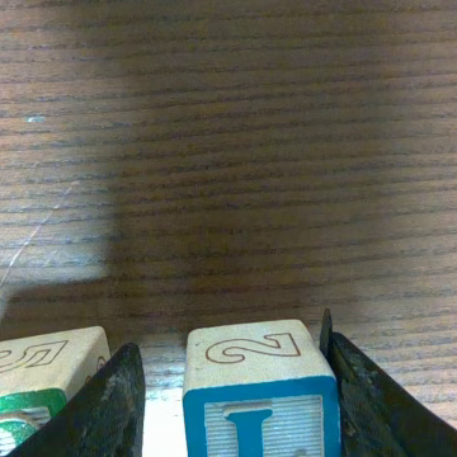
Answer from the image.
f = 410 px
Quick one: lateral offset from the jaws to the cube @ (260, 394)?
right: 0.7 centimetres
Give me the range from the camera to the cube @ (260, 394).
7.4 centimetres
